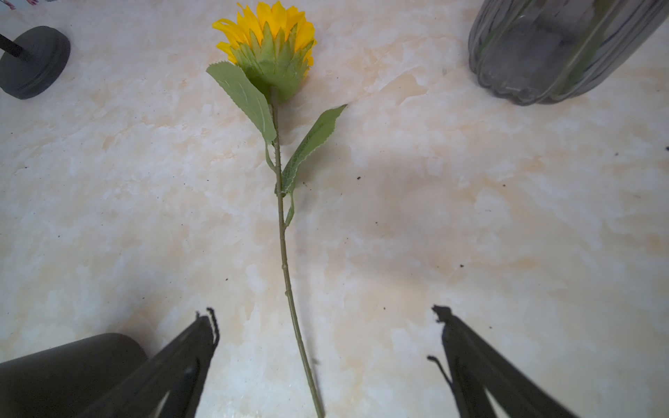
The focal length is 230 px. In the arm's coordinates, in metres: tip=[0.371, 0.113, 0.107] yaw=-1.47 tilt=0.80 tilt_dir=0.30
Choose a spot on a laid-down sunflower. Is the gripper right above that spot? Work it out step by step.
Laid-down sunflower: pixel (270, 41)
Spot straight below the gripper: (351, 310)
Gap right in the image: about -0.050 m
Gap up in the image: about 0.182 m
Image right, in the arm's axes = (cos(yaw), sin(yaw)) = (cos(-1.47), sin(-1.47)) = (0.101, -0.995)
Image up, in the arm's axes = (-sin(yaw), cos(yaw)) = (0.995, 0.101)
Move = gap right * image right + gap up * image up = -0.050 * (0.101, -0.995) + 0.182 * (0.995, 0.101) = (0.176, 0.068) m
Goal = tip + move = (0.371, 0.113) + (0.176, 0.068) = (0.547, 0.181) m
Length of the move = sqrt(0.176^2 + 0.068^2) = 0.189 m
Lined up (within 0.02 m)? 0.189 >= 0.02, so no
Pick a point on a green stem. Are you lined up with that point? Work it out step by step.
Green stem: pixel (275, 93)
Spot straight below the gripper: (351, 310)
Gap right in the image: about -0.060 m
Gap up in the image: about 0.168 m
Image right, in the arm's axes = (cos(yaw), sin(yaw)) = (cos(-1.47), sin(-1.47)) = (0.101, -0.995)
Image up, in the arm's axes = (-sin(yaw), cos(yaw)) = (0.995, 0.101)
Move = gap right * image right + gap up * image up = -0.060 * (0.101, -0.995) + 0.168 * (0.995, 0.101) = (0.161, 0.077) m
Goal = tip + move = (0.371, 0.113) + (0.161, 0.077) = (0.532, 0.190) m
Length of the move = sqrt(0.161^2 + 0.077^2) = 0.178 m
Lined up (within 0.02 m)? 0.178 >= 0.02, so no
